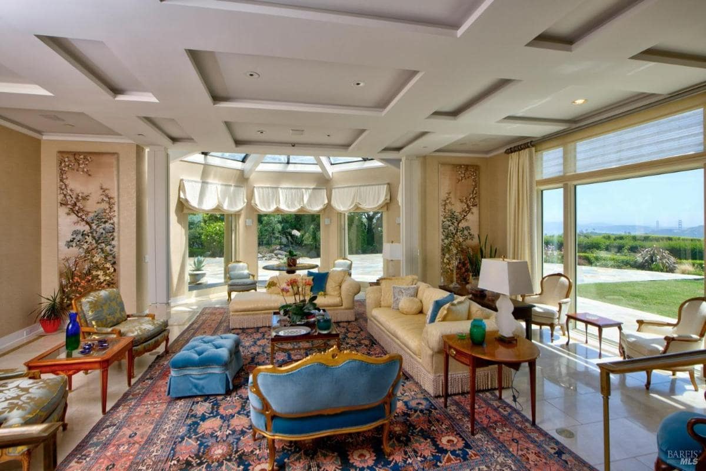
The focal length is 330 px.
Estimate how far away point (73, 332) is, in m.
3.15
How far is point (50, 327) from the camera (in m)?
5.32
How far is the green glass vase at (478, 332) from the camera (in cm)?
286.9
